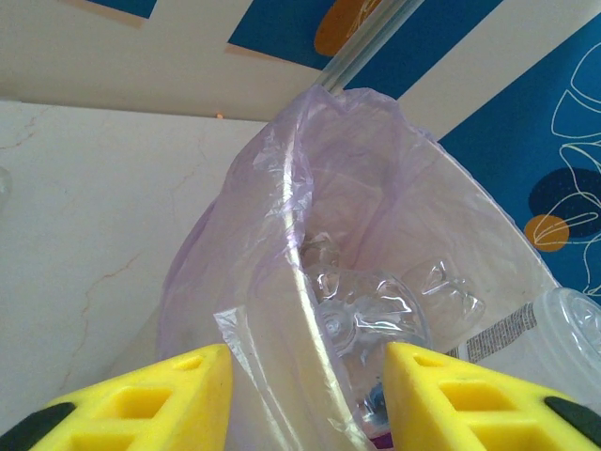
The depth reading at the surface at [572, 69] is 0.54 metres.
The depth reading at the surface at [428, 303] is 0.28 metres.
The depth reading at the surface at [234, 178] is 0.13 metres.
